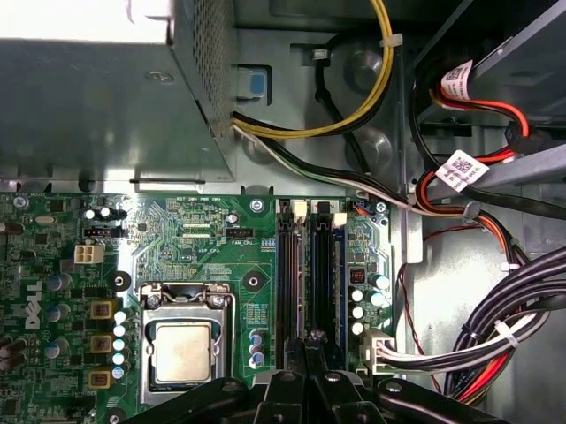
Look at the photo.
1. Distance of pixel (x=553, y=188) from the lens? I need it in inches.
6.7
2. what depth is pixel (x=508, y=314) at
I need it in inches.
6.1
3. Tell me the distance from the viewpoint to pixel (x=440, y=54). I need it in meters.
0.162
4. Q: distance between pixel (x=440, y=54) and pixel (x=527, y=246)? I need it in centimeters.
10.0
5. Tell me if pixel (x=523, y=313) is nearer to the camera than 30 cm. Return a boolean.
True
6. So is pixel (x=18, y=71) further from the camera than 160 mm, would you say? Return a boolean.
False
